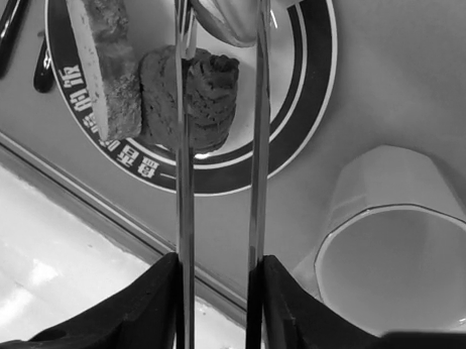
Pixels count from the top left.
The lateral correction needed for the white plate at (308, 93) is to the right.
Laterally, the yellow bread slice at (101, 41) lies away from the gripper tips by 7cm left.
